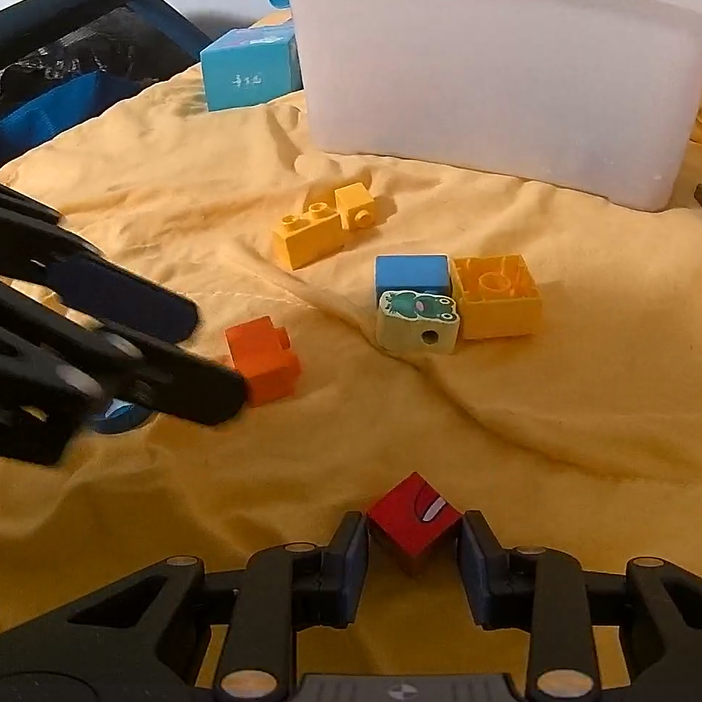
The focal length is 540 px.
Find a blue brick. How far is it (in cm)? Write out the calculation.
Pixel: (399, 273)
Endpoints: (375, 278), (449, 273)
Span in pixels = √((449 - 375)² + (278 - 273)²) = 74 px
True span ≈ 3.0 cm
Distance = focal length × true span / span in pixels = 540 × 3.0 / 74 = 21.9 cm
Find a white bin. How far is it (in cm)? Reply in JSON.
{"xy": [551, 67], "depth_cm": 22.8}
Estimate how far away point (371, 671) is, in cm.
12.8
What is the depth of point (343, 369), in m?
0.198
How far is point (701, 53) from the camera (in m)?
0.192
